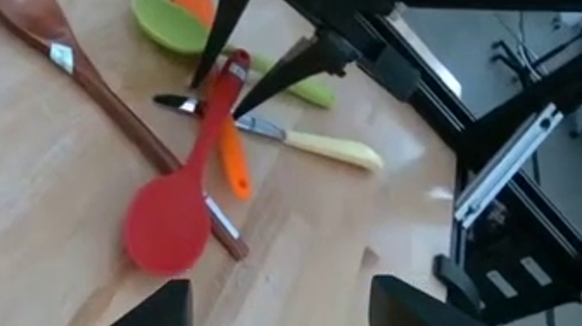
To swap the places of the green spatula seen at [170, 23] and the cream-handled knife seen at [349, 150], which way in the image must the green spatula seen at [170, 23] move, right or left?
Right.
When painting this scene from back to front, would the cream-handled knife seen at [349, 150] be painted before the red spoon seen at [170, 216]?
Yes.
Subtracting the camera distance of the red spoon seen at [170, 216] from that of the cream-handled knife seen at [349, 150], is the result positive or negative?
Positive.
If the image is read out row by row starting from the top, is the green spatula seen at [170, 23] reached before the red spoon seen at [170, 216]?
Yes.
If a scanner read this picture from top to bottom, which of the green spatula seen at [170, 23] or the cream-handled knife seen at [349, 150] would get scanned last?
The cream-handled knife.
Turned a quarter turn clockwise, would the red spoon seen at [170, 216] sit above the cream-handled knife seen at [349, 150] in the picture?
Yes.
